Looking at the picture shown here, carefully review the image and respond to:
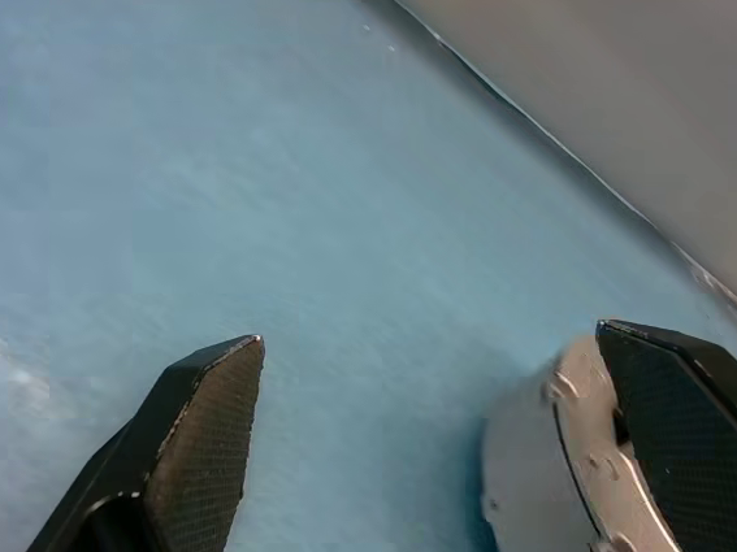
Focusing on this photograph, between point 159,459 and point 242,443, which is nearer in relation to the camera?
point 159,459

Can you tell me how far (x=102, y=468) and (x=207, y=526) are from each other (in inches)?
0.75

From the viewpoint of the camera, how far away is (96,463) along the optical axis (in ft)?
0.214

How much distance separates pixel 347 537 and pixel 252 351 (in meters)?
0.066

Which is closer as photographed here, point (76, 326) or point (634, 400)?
point (634, 400)

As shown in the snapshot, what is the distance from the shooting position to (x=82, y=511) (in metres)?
0.059

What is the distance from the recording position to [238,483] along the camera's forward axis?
0.090 meters

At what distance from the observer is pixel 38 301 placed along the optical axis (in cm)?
12.9

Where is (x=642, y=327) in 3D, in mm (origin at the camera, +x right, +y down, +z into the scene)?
(50, 10, 91)

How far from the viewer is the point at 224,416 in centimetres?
8.5

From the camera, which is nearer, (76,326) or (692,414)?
(692,414)

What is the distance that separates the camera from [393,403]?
0.178m

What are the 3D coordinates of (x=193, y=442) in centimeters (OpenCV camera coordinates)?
(-2.5, 2.4, 7.3)

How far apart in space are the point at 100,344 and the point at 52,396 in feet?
0.057

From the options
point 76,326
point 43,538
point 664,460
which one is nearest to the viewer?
point 43,538

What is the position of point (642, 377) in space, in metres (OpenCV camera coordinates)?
(0.047, 0.018, 0.086)

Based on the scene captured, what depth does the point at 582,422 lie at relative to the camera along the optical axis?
0.120 metres

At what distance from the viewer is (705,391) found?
0.223 ft

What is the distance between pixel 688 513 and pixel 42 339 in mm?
136

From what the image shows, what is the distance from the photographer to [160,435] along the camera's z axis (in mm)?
67

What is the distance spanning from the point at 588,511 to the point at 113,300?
12.9 centimetres

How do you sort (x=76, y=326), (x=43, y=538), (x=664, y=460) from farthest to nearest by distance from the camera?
(x=76, y=326)
(x=664, y=460)
(x=43, y=538)
